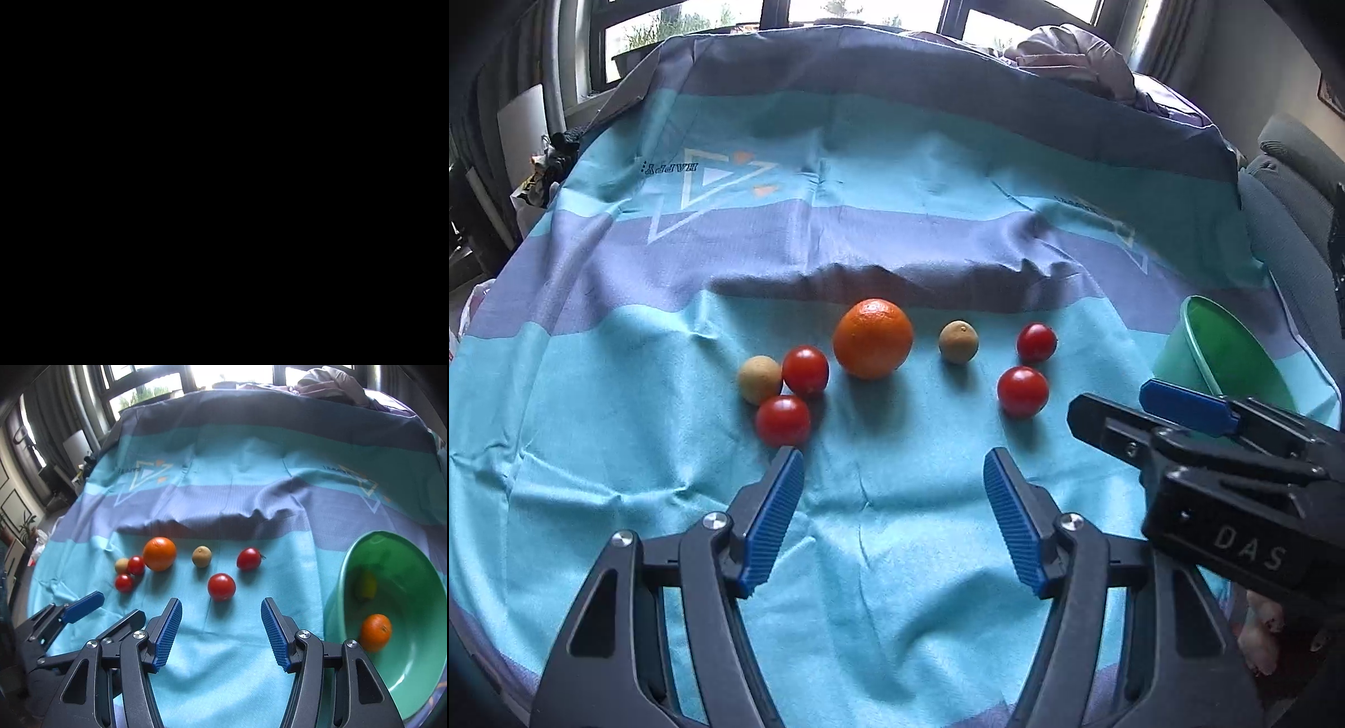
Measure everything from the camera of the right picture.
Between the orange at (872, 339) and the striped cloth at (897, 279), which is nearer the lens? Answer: Pretty sure it's the orange.
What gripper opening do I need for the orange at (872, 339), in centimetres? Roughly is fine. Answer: Looks like 4 centimetres.
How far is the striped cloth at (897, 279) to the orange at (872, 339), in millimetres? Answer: Close to 64 millimetres.
